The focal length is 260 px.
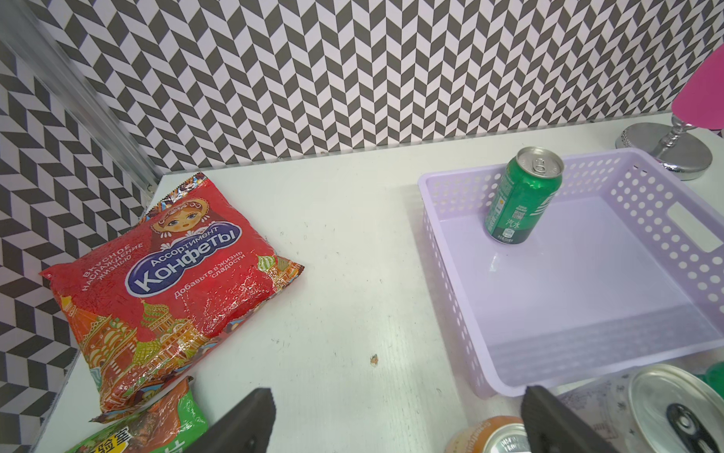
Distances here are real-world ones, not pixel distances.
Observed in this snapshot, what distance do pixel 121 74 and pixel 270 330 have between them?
0.42m

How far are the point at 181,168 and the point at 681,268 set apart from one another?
32.33 inches

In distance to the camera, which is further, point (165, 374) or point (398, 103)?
point (398, 103)

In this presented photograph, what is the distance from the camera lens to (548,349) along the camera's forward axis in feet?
0.89

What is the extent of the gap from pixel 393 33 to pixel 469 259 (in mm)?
356

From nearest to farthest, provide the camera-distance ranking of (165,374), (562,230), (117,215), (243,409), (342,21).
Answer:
(243,409), (165,374), (562,230), (342,21), (117,215)

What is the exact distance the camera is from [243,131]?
51.4 cm

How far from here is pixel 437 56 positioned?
1.517 ft

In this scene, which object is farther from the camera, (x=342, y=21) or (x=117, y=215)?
(x=117, y=215)

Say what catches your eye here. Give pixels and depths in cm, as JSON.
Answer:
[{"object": "red bag", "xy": [171, 273], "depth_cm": 33.6}]

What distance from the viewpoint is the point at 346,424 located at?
0.821 feet

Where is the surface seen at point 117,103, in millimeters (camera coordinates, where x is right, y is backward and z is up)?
(-379, -464, 178)

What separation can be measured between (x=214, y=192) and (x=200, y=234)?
0.10 metres

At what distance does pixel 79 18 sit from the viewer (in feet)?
1.30

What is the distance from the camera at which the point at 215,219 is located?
39.2 centimetres

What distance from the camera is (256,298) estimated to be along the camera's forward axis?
31.4cm

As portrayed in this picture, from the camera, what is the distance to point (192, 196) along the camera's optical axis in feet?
1.46

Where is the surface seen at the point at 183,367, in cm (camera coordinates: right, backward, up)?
(-18.8, -28.7, -14.1)
